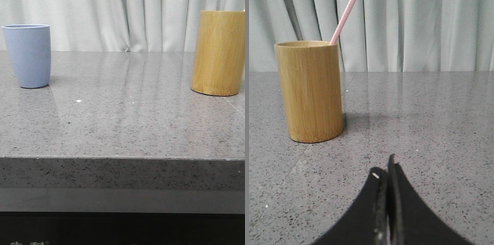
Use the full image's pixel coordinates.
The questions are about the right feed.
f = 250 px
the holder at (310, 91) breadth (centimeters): 7.8
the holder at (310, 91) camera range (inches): 12.7
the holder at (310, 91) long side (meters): 0.149
